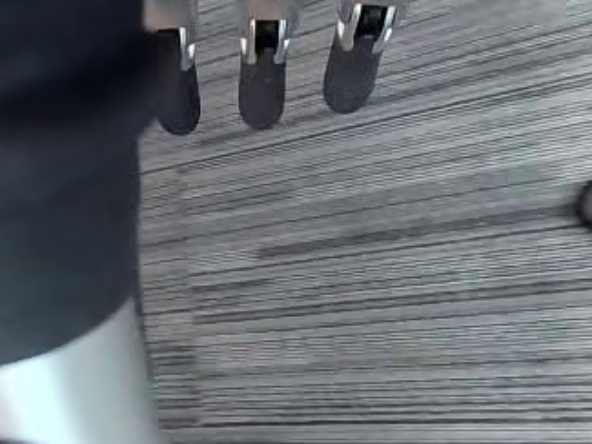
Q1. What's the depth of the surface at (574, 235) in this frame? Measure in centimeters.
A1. It's 58.0 centimeters away.

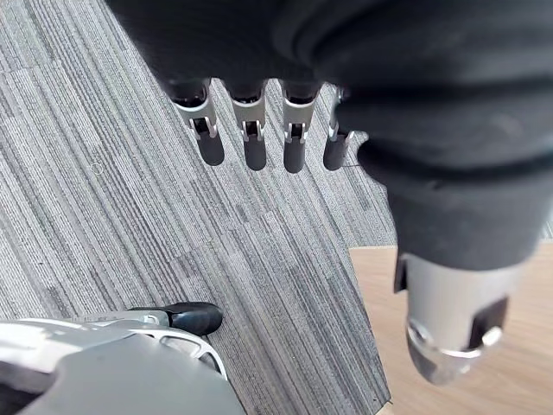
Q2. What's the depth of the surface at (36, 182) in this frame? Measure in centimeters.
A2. It's 50.0 centimeters away.

